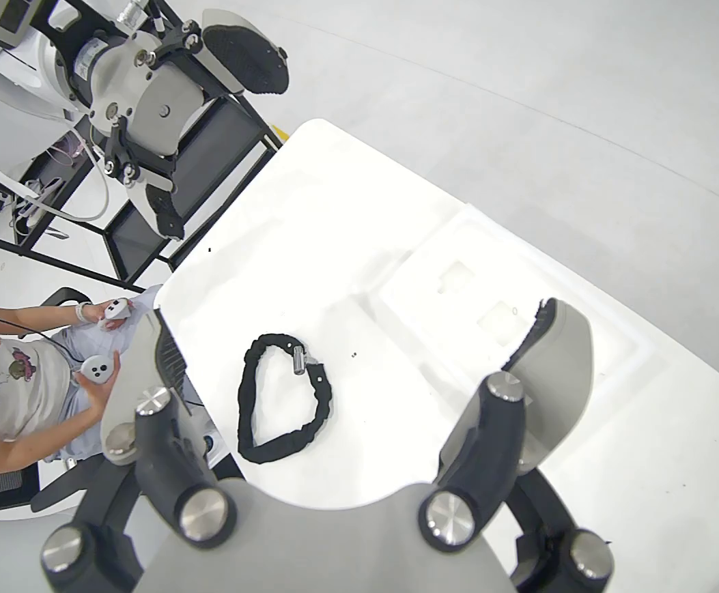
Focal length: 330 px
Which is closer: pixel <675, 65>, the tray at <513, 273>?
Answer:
tray at <513, 273>
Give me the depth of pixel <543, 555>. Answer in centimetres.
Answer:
7.3
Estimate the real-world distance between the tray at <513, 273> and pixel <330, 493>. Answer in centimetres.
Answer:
42.7
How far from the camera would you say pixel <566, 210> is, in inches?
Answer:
40.5
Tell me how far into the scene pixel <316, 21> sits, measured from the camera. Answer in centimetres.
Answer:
159.8
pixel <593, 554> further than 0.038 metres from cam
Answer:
yes
